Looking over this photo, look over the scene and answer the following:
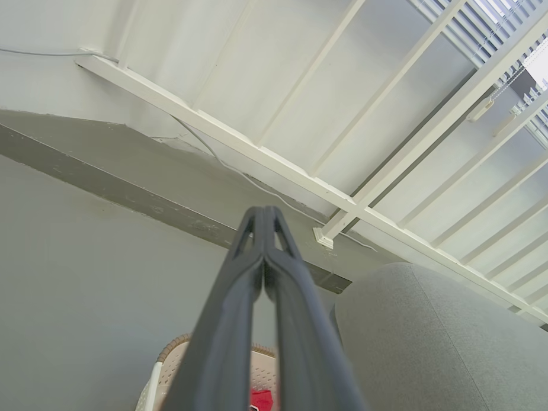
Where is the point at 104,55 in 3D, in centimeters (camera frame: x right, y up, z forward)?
(-38.5, 34.3, 61.0)

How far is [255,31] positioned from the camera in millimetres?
820

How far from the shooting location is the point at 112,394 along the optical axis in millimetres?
414

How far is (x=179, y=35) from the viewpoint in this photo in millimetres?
712

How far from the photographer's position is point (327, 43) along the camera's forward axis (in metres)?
0.640

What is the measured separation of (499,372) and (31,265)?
80.3 cm

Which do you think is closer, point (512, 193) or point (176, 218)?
point (176, 218)

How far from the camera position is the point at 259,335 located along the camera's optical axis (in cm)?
67.6

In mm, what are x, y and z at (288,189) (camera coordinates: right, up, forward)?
(52, 60, 1091)

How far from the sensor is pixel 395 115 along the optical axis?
3.308ft

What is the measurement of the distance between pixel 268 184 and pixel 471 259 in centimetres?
81.7

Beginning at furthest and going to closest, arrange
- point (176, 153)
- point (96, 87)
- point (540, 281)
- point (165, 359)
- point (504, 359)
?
point (540, 281) → point (176, 153) → point (96, 87) → point (504, 359) → point (165, 359)

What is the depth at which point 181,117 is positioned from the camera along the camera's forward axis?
699 mm

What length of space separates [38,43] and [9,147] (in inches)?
9.05

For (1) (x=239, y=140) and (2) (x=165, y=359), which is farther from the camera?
(1) (x=239, y=140)

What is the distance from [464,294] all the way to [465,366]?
0.196 meters

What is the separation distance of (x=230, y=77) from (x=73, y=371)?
32.77 inches

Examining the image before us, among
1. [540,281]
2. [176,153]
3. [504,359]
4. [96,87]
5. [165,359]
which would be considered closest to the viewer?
[165,359]

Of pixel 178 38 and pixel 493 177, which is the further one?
pixel 493 177

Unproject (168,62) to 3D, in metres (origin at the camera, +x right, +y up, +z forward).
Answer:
(-0.286, 0.391, 0.751)

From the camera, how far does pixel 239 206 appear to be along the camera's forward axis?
0.853m

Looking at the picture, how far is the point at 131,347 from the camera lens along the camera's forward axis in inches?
18.79

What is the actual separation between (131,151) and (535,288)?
5.614 feet
